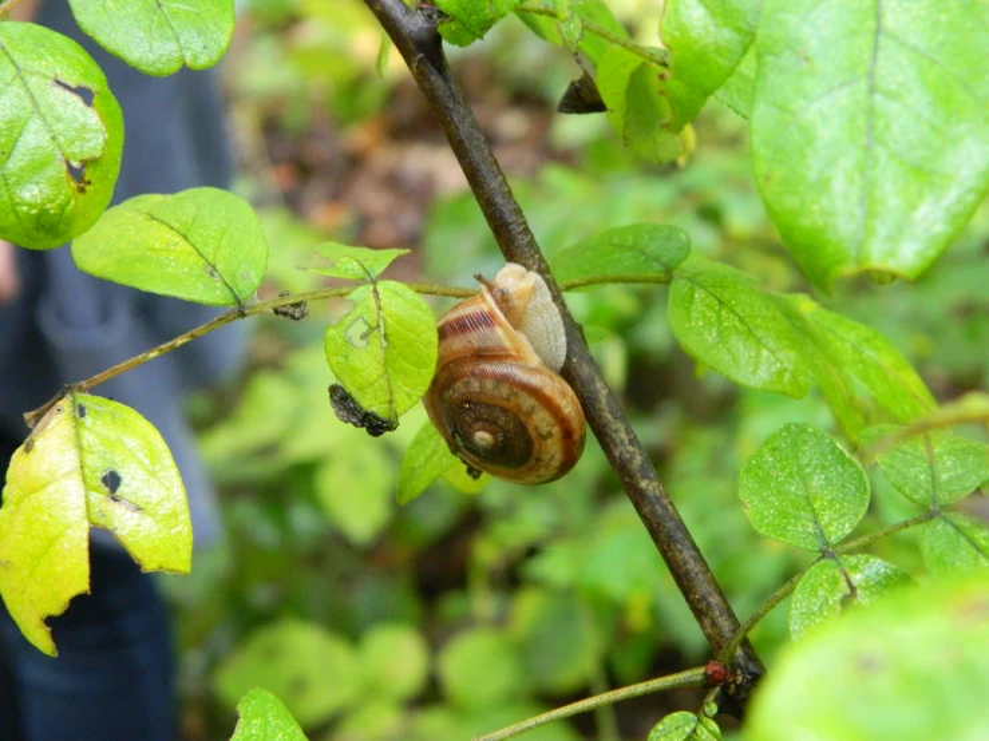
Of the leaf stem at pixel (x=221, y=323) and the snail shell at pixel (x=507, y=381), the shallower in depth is the leaf stem.
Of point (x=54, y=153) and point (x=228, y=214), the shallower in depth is point (x=54, y=153).
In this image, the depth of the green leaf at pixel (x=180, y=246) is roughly one hundred ninety-six millimetres.
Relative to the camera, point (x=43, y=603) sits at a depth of one hundred seventy-eight millimetres.
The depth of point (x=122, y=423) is one hundred eighty-three millimetres.
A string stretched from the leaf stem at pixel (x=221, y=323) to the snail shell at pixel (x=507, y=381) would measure sixty-two millimetres.
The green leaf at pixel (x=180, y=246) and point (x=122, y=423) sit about twenty-seven millimetres from each other.
